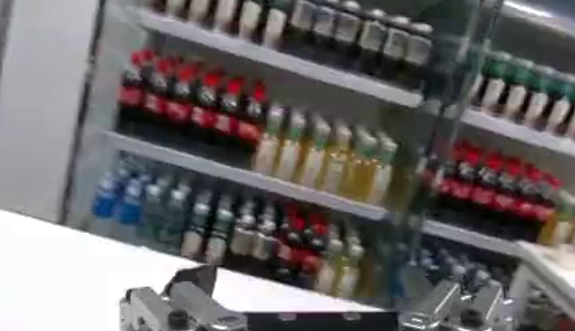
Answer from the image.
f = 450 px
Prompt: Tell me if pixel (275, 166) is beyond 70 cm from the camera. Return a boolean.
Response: true

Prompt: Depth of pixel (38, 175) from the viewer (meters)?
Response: ~1.932 m

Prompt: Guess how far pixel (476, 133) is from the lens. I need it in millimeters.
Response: ~1617 mm

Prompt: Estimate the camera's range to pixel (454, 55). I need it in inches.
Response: ~47.5 in

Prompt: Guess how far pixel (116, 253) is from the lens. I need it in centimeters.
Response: ~54.4 cm

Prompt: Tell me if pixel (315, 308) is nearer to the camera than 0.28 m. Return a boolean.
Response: false

